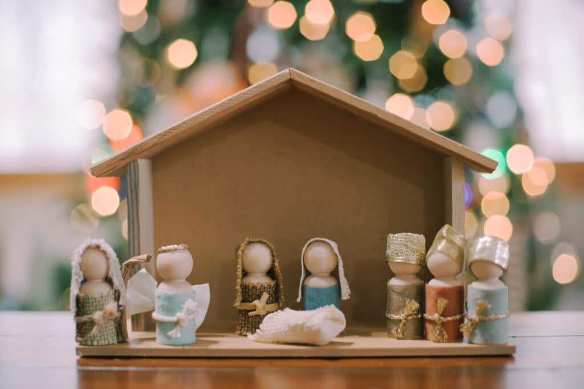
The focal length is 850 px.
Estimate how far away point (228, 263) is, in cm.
56.2
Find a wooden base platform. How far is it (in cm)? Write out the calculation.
Pixel: (300, 351)
Opposite edges: (76, 348), (514, 348)
Apparent size = 514 − 76 = 438 px
True size ≈ 25.1 cm
Depth = focal length × true size ÷ apparent size = 850 × 25.1 ÷ 438 = 48.7 cm
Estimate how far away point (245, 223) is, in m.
0.562
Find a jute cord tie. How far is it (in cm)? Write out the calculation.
Pixel: (479, 318)
Opposite edges: (460, 329), (507, 312)
Apparent size = √((507 − 460)² + (329 − 312)²) = 50 px
True size ≈ 2.8 cm
Depth = focal length × true size ÷ apparent size = 850 × 2.8 ÷ 50 = 47.6 cm
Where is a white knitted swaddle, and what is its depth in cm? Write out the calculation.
Pixel: (301, 326)
Opposite edges: (247, 336), (345, 321)
Apparent size = √((345 − 247)² + (336 − 321)²) = 99 px
True size ≈ 5.7 cm
Depth = focal length × true size ÷ apparent size = 850 × 5.7 ÷ 99 = 48.9 cm
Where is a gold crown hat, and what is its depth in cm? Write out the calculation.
Pixel: (449, 244)
Opposite edges: (437, 233), (463, 261)
Apparent size = √((463 − 437)² + (261 − 233)²) = 38 px
True size ≈ 2.3 cm
Depth = focal length × true size ÷ apparent size = 850 × 2.3 ÷ 38 = 51.4 cm
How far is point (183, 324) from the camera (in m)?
0.490
